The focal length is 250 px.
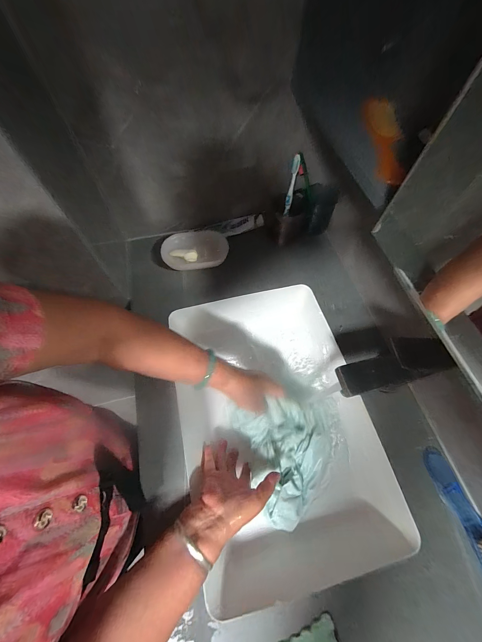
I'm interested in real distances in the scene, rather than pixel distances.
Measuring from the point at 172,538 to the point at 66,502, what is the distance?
0.15 meters

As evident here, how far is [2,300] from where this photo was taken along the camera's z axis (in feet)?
0.76

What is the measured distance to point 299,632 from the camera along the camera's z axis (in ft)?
1.07

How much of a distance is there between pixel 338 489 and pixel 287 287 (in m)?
0.43

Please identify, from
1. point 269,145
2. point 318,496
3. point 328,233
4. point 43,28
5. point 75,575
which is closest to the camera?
point 75,575

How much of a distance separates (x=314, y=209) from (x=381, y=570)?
0.69m

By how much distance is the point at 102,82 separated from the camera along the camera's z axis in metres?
0.38

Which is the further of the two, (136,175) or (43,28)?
(136,175)

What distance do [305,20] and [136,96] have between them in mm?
274

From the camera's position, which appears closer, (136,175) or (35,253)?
(35,253)

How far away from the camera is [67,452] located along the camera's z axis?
0.853 feet

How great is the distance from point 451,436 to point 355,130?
0.59 meters

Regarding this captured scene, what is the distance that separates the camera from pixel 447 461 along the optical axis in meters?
0.41

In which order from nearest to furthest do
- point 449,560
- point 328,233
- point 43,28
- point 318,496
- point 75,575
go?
point 75,575
point 43,28
point 449,560
point 318,496
point 328,233

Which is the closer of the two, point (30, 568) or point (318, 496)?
point (30, 568)

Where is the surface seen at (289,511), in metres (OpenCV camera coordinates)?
(0.087, 0.338, 0.438)

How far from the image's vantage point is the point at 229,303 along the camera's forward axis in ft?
1.91

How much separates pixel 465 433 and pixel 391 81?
1.904ft

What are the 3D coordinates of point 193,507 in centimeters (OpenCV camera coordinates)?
(-6.8, 26.7, 35.2)

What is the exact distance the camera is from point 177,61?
365 mm

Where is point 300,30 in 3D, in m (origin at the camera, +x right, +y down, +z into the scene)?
(0.084, -0.408, 0.346)

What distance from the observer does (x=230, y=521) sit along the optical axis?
0.34m

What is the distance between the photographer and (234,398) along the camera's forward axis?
0.45 meters
